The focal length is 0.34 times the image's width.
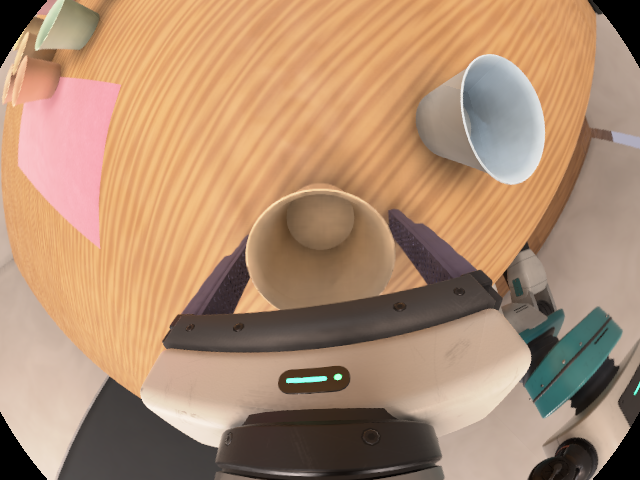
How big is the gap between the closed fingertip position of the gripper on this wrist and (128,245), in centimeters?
26.0

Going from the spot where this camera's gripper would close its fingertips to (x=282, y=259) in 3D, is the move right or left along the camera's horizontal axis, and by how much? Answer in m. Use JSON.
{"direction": "left", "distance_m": 0.032}

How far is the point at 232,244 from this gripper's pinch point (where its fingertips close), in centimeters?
9.4

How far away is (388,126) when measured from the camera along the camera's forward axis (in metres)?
0.168

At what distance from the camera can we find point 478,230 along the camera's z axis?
0.678 feet

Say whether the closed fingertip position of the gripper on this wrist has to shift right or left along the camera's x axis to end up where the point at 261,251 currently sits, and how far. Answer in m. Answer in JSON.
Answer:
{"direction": "left", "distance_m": 0.040}

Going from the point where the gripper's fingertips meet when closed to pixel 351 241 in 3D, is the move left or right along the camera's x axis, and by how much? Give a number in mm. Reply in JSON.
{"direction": "right", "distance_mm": 26}

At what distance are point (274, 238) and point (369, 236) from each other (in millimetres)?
71

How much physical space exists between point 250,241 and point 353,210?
0.109 meters

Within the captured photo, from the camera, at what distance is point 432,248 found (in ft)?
0.391

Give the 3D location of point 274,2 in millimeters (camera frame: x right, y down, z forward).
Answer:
(-43, -224, 115)

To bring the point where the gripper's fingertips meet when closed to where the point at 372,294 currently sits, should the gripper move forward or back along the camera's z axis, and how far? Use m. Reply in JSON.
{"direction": "back", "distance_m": 0.075}

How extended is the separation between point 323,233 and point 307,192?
4.02 inches

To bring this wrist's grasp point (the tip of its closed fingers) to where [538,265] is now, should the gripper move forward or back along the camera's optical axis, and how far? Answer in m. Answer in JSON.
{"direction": "forward", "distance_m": 0.261}

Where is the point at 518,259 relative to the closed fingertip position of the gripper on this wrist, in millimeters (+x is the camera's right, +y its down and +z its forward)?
(665, 73, 312)

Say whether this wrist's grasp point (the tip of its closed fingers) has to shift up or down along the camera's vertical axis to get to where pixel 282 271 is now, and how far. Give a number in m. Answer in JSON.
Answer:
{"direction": "down", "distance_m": 0.030}

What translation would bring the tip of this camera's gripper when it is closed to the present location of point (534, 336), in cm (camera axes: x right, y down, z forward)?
(55.4, 25.7, 12.2)

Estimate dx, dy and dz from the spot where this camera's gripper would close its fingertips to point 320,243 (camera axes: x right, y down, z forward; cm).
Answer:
(-0.2, 1.0, 0.1)

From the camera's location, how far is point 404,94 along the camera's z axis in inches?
6.12

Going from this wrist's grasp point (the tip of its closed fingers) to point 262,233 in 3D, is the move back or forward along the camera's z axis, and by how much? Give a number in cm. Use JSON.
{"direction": "back", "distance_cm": 7.9}
